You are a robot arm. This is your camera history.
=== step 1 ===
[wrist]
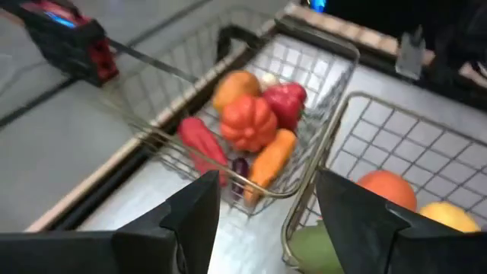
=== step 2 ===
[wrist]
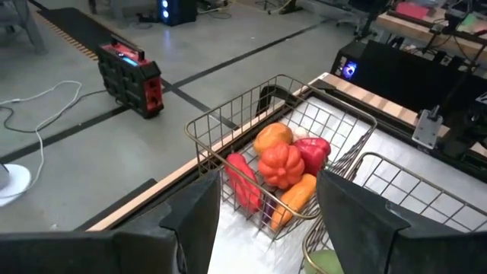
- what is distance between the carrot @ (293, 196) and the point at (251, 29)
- 342.5 cm.
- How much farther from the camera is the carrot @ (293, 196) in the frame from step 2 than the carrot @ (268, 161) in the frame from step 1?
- 7.7 cm.
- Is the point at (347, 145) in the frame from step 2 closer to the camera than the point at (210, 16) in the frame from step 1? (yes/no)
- Yes.
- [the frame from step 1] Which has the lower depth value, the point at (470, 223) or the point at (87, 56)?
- The point at (470, 223).
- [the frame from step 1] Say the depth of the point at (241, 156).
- 36.6 cm.
